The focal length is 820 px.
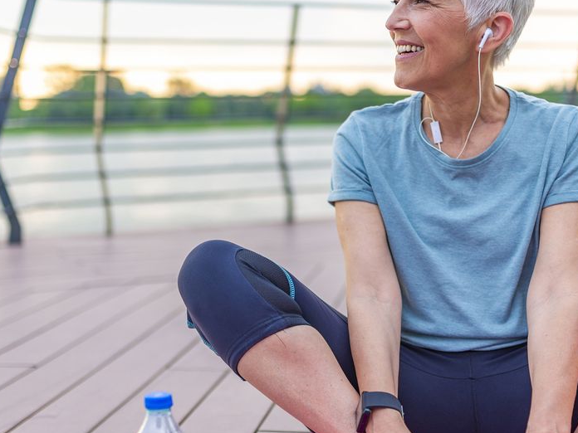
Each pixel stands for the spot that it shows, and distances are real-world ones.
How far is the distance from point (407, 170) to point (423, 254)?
159 mm

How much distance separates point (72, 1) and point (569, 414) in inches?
152

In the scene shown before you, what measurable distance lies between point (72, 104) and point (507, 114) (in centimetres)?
378

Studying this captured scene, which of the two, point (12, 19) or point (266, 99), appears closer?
point (12, 19)

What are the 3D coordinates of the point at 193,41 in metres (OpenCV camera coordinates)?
(-0.55, -1.00, 4.71)

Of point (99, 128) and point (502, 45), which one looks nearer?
point (502, 45)

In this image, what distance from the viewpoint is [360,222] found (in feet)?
4.81

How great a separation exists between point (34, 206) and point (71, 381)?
2.49 meters

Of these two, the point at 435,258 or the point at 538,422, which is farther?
the point at 435,258

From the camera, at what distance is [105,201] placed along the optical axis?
15.7 ft

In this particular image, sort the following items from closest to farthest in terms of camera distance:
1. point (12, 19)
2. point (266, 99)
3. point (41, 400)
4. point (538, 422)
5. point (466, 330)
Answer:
1. point (538, 422)
2. point (466, 330)
3. point (41, 400)
4. point (12, 19)
5. point (266, 99)

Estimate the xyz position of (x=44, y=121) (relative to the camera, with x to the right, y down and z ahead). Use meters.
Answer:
(-1.37, -0.53, 4.62)

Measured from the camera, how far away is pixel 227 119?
5002 millimetres

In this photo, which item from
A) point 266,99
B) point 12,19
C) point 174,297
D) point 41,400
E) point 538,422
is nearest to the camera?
point 538,422

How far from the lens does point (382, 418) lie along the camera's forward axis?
1.24m

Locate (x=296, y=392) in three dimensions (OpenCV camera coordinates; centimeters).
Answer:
(1, 29, 132)

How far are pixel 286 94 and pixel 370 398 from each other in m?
3.87

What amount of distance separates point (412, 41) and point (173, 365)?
119cm

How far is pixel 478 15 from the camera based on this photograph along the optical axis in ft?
4.63

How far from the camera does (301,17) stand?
16.0 feet

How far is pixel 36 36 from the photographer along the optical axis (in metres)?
4.29

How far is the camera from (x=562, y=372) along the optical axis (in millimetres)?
1262

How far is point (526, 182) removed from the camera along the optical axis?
1.43m
